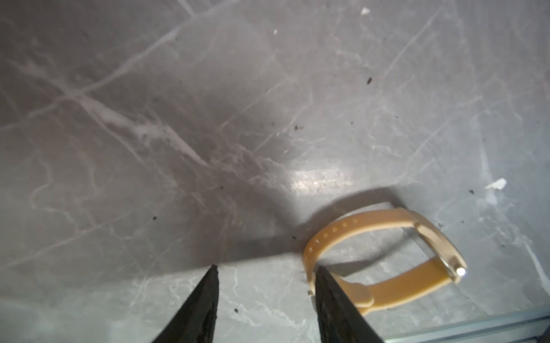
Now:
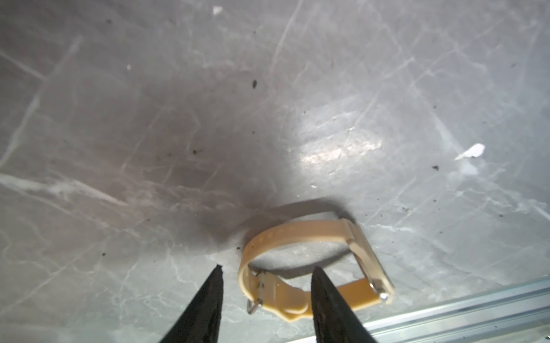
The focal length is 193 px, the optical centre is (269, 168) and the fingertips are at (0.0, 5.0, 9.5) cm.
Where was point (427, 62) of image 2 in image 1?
[488, 102]
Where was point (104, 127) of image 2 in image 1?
[225, 79]
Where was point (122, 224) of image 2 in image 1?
[193, 186]
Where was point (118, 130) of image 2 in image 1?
[237, 86]
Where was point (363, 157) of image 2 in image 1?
[424, 169]
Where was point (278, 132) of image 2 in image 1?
[370, 129]
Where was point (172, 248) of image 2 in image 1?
[230, 225]
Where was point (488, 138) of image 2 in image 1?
[510, 176]
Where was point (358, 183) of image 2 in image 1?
[414, 192]
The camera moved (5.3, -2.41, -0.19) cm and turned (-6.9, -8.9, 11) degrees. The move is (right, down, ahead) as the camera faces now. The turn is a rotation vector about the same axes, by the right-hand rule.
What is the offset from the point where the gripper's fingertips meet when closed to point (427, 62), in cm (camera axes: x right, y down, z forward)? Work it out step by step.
In image 1: (488, 102)
Lens distortion: small
Corrected for the turn = (488, 102) rotated by (6.9, 8.9, -11) degrees = (568, -3)
Shift in x = 568 − 427 = 141 px
Pixels from centre = 568 − 269 = 299 px
Depth = (focal length × move right − pixels from centre × move ahead) ÷ shift = (193 × 5.3 − 299 × (-0.19)) ÷ 141 = (1022.9 − (-56.81)) ÷ 141 = 1079.71 ÷ 141 = 7.7 cm
Right of the camera ≈ 6.3 cm
Down from the camera ≈ -4.0 cm
Offset = (right, down, depth) − fingertips = (6.3, -4.0, 7.7) − (0.0, 5.0, 9.5) = (6.3, -9.0, -1.8) cm
Between the fingers? no
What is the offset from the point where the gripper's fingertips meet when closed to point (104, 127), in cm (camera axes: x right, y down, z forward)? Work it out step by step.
In image 1: (225, 79)
Lens distortion: small
Corrected for the turn = (225, 79) rotated by (6.9, 8.9, -11) degrees = (235, 60)
Shift in x = 235 − 104 = 131 px
Pixels from centre = 235 − 269 = -34 px
Depth = (focal length × move right − pixels from centre × move ahead) ÷ shift = (193 × 5.3 − (-34) × (-0.19)) ÷ 131 = (1022.9 − 6.46) ÷ 131 = 1016.44 ÷ 131 = 7.8 cm
Right of the camera = (x − centre x) × depth ÷ focal length = (104 − 269) × 7.8 ÷ 193 = -6.7 cm
Down from the camera = (y − centre y) × depth ÷ focal length = (127 − 168) × 7.8 ÷ 193 = -1.7 cm
Offset = (right, down, depth) − fingertips = (-6.7, -1.7, 7.8) − (0.0, 5.0, 9.5) = (-6.7, -6.7, -1.7) cm
Between the fingers? no
